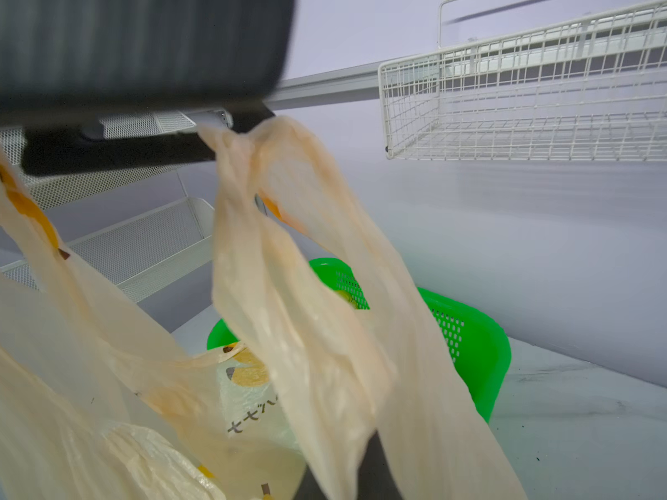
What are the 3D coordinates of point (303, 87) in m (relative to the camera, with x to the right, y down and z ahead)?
(-0.051, -0.265, 0.483)

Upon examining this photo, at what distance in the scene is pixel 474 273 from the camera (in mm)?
465

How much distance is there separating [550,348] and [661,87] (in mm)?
348

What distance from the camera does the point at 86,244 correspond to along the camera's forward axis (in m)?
0.488

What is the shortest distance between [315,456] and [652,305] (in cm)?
48.5

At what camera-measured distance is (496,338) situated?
0.341 m

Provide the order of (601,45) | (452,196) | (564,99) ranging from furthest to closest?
(452,196) > (564,99) > (601,45)

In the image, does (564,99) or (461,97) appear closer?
(564,99)

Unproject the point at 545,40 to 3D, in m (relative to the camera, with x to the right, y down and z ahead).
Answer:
(0.216, -0.200, 0.271)

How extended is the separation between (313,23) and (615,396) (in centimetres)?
65.5

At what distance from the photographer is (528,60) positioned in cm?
28.8

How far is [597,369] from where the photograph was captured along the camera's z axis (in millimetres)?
381

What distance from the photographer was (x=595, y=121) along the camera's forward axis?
0.291 m

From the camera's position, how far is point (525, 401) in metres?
0.366

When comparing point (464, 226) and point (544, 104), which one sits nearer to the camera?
point (544, 104)

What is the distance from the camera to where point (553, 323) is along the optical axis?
419 millimetres

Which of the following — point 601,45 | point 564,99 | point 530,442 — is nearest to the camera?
point 601,45

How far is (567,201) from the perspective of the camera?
1.136 feet

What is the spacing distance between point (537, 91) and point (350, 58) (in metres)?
0.262

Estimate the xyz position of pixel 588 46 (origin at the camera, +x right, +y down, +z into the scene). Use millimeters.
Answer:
(245, -183, 255)

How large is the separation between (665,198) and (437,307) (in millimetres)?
274

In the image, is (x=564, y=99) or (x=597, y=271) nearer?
(x=564, y=99)

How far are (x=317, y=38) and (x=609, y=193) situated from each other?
17.94 inches
